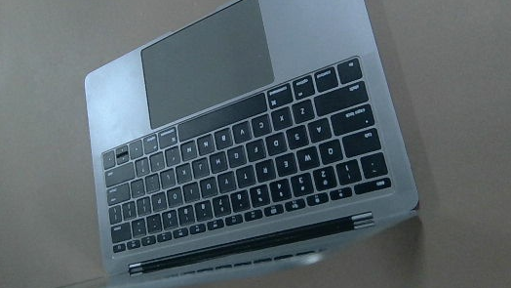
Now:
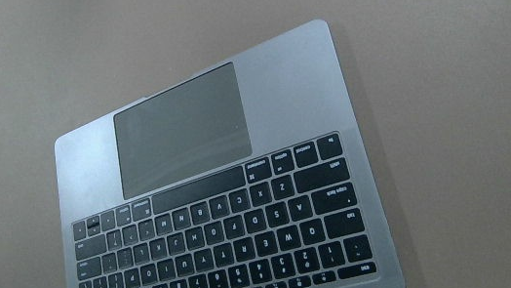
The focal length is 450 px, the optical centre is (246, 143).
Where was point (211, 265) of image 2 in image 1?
[233, 186]
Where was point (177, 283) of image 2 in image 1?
[202, 204]
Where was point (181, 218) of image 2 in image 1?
[206, 144]
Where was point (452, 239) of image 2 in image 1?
[465, 155]
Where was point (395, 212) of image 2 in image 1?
[411, 131]
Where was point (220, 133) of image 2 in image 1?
[244, 62]
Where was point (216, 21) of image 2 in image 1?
out of view
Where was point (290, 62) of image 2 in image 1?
out of view
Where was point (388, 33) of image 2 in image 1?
out of view
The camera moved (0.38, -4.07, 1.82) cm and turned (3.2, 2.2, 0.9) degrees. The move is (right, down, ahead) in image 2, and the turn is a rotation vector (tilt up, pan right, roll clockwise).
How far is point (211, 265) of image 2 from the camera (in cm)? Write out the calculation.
In image 1: (233, 186)
Lens distortion: small
With the camera's turn undone = (233, 186) rotated by (-3.2, -2.2, -0.9) degrees = (216, 212)
Parallax in y = 212 - 265 = -53 px
Pixels from centre = 212 - 143 = 69 px
Depth = (focal length * move down - pixels from centre * move ahead) / parallax = (450 * (-4.07) - 69 * 1.82) / (-53) = (-1831.5 - 125.58) / (-53) = -1957.08 / (-53) = 36.9 cm
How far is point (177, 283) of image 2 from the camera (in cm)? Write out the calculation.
In image 1: (202, 204)
Lens distortion: small
With the camera's turn undone = (202, 204) rotated by (-3.2, -2.2, -0.9) degrees = (185, 231)
Parallax in y = 231 - 283 = -52 px
Pixels from centre = 231 - 143 = 88 px
Depth = (focal length * move down - pixels from centre * move ahead) / parallax = (450 * (-4.07) - 88 * 1.82) / (-52) = (-1831.5 - 160.16) / (-52) = -1991.66 / (-52) = 38.3 cm
